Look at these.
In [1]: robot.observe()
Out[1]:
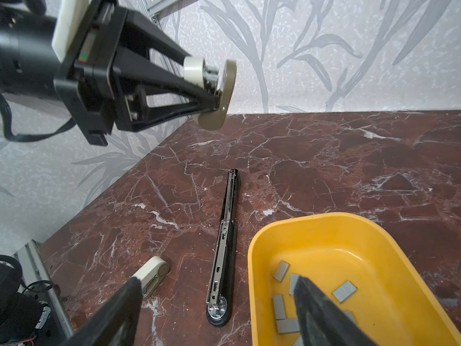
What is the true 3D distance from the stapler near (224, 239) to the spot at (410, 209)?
About 29.0 cm, straight-line.
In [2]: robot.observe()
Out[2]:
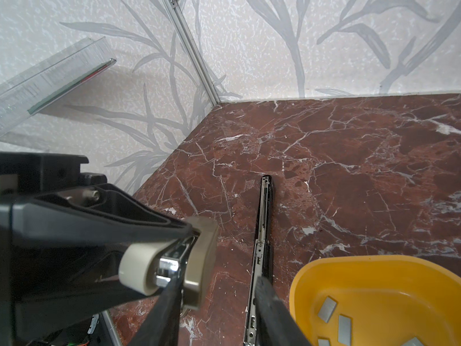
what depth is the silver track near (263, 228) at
The silver track near (263, 228) sits about 35.4 cm away.
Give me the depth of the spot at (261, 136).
About 57.1 cm from the camera.
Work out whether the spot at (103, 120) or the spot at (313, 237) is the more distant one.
the spot at (103, 120)
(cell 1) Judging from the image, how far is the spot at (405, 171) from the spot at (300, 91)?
roughly 36.3 cm
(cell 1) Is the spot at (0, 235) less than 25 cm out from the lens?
No
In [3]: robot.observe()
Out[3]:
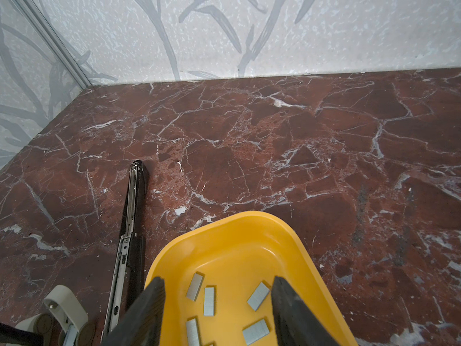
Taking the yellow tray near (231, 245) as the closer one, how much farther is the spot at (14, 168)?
Around 20.5 cm, I think.
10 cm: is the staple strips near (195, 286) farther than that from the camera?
Yes
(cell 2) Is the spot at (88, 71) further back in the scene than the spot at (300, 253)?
Yes
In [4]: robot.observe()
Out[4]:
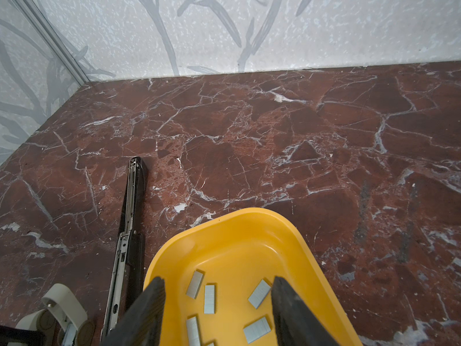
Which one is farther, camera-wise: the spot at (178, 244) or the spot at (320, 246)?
The farther one is the spot at (320, 246).
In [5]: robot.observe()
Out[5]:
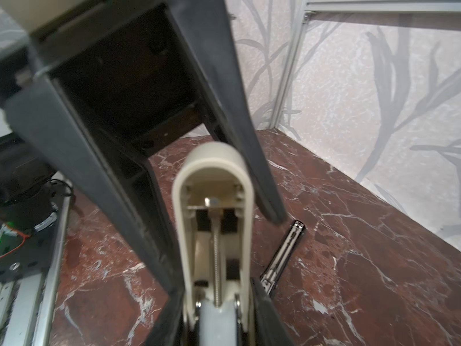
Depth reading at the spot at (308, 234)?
Roughly 40.3 cm.
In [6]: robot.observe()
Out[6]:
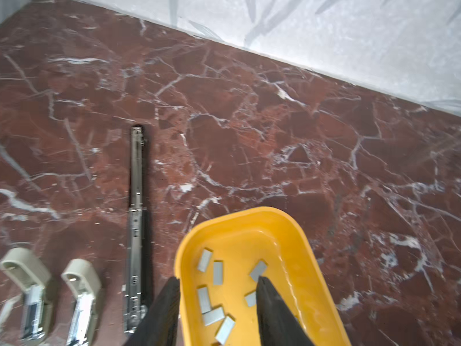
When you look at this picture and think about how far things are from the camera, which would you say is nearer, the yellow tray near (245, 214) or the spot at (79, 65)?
That's the yellow tray near (245, 214).
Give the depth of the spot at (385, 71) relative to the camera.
About 49.8 cm.
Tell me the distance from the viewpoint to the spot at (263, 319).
Roughly 8.2 cm from the viewpoint.
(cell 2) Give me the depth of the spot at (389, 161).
The camera is 37.3 cm from the spot at (389, 161).
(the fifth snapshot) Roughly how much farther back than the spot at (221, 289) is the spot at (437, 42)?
The spot at (437, 42) is 39.1 cm farther back.
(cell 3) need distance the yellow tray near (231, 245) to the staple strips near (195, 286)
Straight line: 6.4 cm.
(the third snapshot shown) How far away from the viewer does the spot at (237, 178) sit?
About 33.4 cm.
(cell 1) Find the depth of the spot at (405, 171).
37.1 cm or so.
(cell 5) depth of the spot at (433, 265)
Looks like 39.7 cm.
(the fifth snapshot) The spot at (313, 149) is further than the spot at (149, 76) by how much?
Roughly 66.7 cm.
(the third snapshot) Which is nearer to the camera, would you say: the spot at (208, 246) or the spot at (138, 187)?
Looks like the spot at (208, 246).
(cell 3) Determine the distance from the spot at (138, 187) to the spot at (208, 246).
It's about 16.9 cm.
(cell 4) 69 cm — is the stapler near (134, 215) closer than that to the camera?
Yes
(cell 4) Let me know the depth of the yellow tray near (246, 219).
Somewhere near 22.2 cm.
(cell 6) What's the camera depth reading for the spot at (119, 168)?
Roughly 31.9 cm from the viewpoint.
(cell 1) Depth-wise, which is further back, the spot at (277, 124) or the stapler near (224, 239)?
The spot at (277, 124) is farther.
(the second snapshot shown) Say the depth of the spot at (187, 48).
Close to 75.0 cm.
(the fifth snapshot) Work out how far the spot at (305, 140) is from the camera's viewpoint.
Roughly 77.5 cm.
